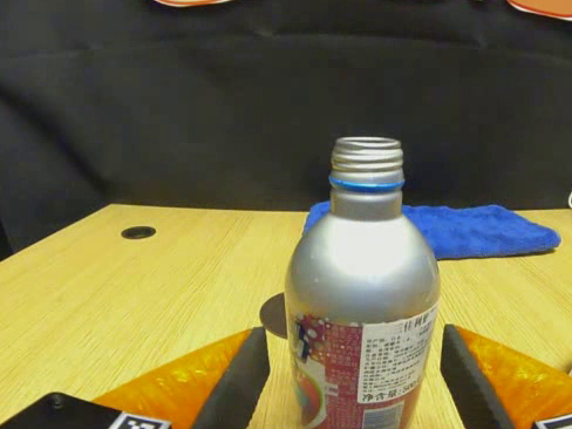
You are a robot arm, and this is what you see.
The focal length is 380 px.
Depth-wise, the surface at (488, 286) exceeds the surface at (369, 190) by 209 millimeters.
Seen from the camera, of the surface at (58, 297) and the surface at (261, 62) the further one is the surface at (261, 62).
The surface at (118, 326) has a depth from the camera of 291 millimeters.
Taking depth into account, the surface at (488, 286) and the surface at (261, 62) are 432 millimeters apart.
